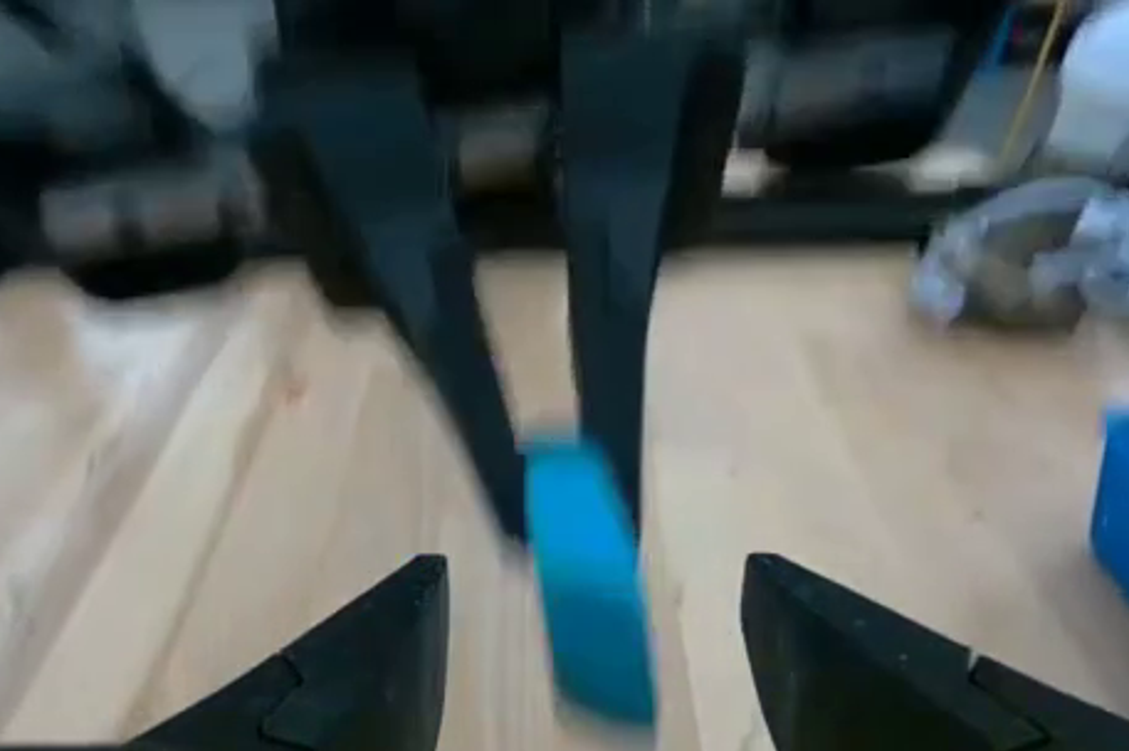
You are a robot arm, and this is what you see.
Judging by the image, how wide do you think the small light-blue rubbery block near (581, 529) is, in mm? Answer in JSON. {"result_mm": 11}
